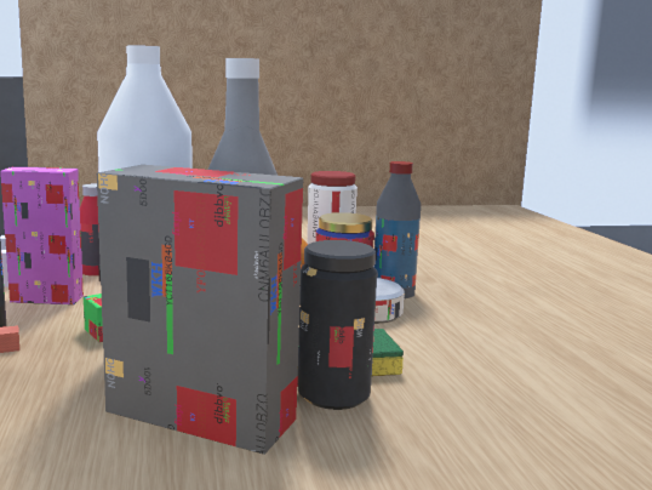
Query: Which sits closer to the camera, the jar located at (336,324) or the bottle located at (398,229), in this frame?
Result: jar
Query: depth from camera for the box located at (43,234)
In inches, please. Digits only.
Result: 32.5
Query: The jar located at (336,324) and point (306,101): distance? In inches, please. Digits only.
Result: 38.7
